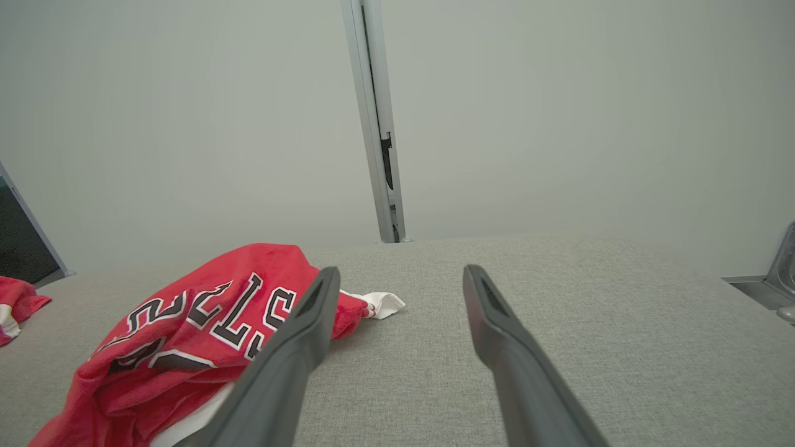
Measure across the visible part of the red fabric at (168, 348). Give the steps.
Real span ≈ 8.7 cm
Endpoints: (137, 307), (206, 400)
Apparent span = sqrt((206 - 137)^2 + (400 - 307)^2) = 116 px
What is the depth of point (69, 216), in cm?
79.4
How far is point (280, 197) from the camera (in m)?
0.75
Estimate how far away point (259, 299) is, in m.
0.25
